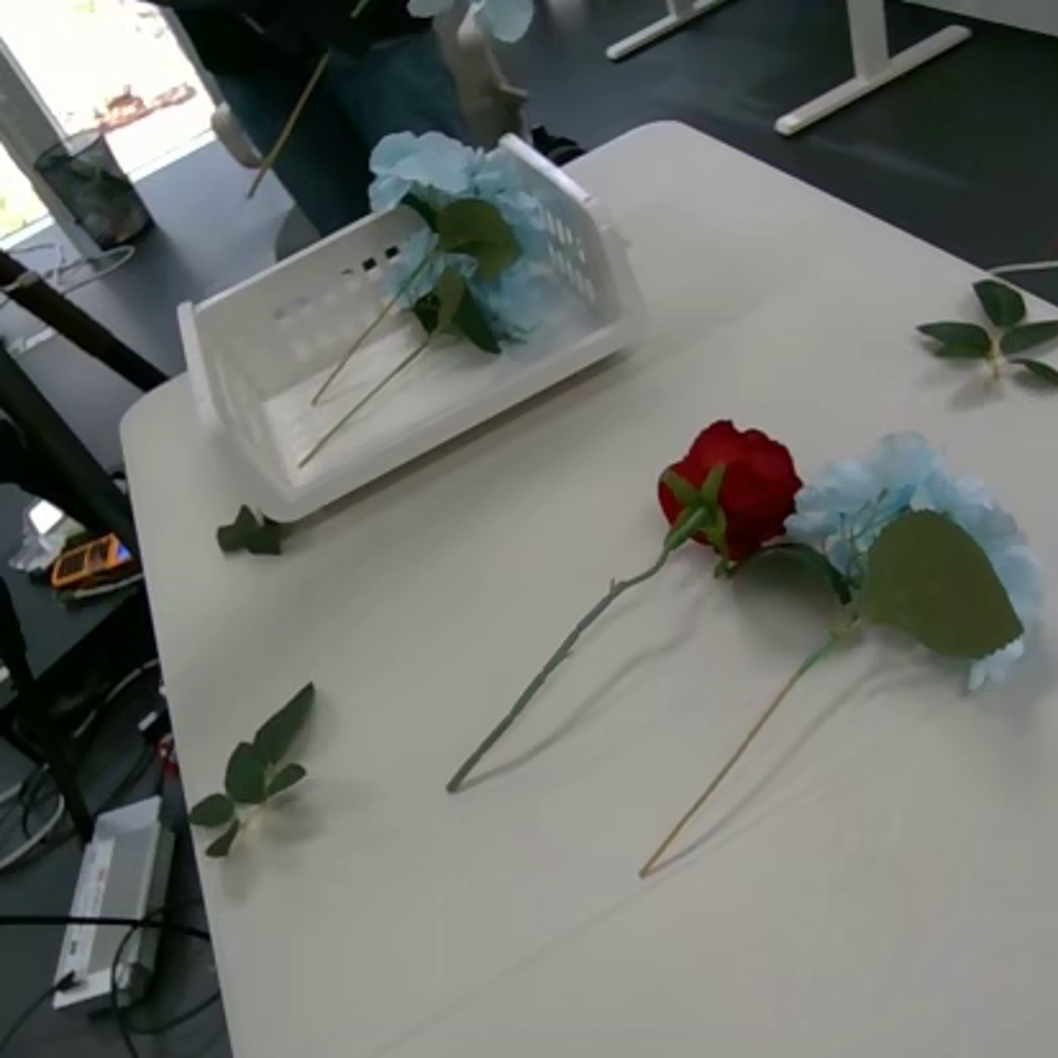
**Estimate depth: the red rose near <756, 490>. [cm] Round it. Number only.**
63

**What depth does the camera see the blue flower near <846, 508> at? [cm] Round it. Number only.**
59

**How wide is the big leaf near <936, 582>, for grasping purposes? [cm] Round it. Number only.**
9

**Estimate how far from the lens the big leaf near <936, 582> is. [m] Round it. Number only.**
0.52

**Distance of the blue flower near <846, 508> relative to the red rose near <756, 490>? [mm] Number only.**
65

